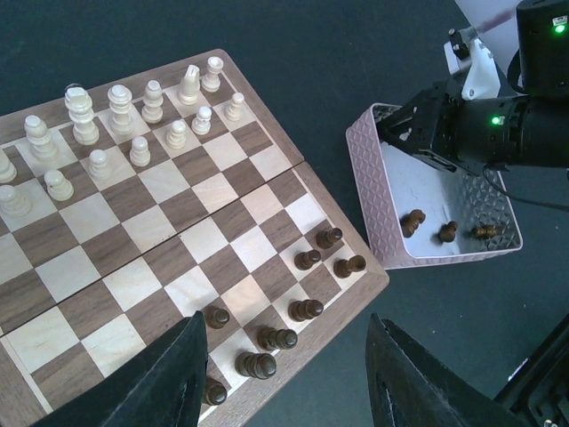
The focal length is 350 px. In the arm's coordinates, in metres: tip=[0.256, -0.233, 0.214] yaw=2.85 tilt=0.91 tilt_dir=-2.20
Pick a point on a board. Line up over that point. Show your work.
Board: pixel (200, 229)
Going straight down, the gripper lands at: (192, 350)
Gap right in the image: about -0.004 m
Gap up in the image: about 0.092 m
Image right, in the arm's axes = (cos(yaw), sin(yaw)) = (cos(2.85), sin(2.85)) = (-0.958, 0.287)
Image up, in the arm's axes = (-sin(yaw), cos(yaw)) = (-0.287, -0.958)
Move = gap right * image right + gap up * image up = -0.004 * (-0.958, 0.287) + 0.092 * (-0.287, -0.958) = (-0.023, -0.089) m
Goal = tip + move = (0.256, -0.233) + (-0.023, -0.089) = (0.233, -0.322) m
Length of the move = sqrt((-0.023)^2 + (-0.089)^2) = 0.092 m
Lined up to begin with (within 0.02 m)? 0.092 >= 0.02, so no
